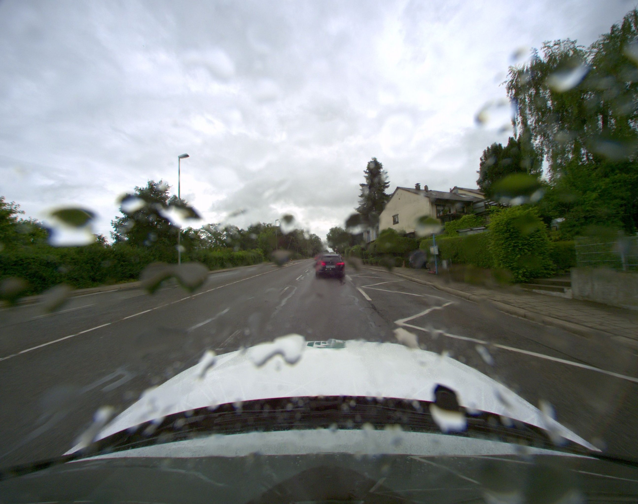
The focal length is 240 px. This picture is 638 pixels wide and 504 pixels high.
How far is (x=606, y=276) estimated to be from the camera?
18.3 ft

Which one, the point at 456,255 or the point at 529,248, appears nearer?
the point at 529,248

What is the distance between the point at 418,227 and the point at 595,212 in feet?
50.5

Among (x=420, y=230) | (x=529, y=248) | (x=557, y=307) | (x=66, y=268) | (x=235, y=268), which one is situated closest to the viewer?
(x=557, y=307)

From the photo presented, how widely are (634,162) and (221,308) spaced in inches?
783

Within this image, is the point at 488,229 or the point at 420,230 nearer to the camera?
the point at 488,229

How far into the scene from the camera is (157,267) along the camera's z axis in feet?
62.8

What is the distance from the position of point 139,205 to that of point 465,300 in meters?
22.8

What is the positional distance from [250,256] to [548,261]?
3963cm

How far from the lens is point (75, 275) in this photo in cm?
1336

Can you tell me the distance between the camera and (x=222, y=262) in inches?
1242

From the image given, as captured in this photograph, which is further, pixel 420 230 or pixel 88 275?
pixel 420 230

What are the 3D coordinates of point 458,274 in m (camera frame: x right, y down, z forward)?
(6.90, 1.23, 12.22)

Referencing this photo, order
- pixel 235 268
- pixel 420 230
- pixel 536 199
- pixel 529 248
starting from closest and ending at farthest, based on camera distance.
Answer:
pixel 529 248 < pixel 536 199 < pixel 420 230 < pixel 235 268

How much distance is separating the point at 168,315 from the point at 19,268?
11.4 m

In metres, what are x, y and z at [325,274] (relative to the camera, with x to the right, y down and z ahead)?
(0.11, 1.40, 14.35)

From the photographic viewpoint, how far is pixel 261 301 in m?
7.64

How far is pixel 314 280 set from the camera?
14.1m

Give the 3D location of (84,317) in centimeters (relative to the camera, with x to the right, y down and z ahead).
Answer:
(-639, 175, 637)

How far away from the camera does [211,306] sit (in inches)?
278

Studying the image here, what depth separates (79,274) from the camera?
538 inches

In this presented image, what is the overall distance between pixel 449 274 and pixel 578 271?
22.8 feet

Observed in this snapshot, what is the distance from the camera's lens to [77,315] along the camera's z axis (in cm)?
656
